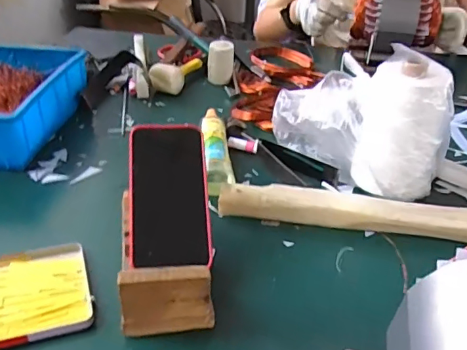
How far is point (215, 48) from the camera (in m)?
1.008
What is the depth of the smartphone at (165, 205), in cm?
51.6
